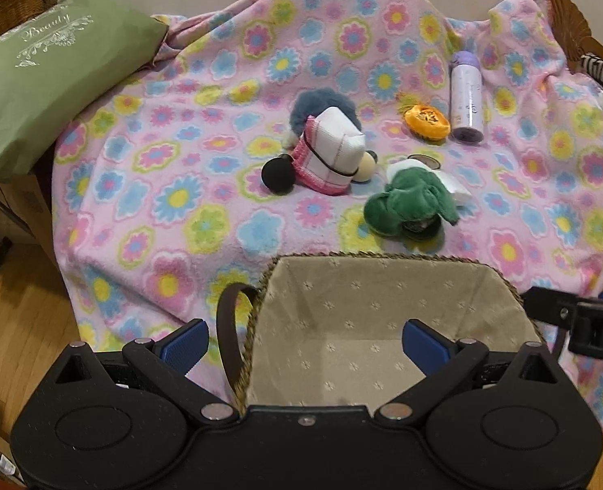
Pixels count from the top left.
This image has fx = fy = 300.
Of the point at (308, 403) and the point at (116, 153), the one with the larger depth is the point at (116, 153).
Judging by eye, the point at (156, 150) is 386mm from the camera.
The point at (189, 441) lies at roughly 49mm from the camera.
The camera is separated from the point at (314, 397) by 251mm.
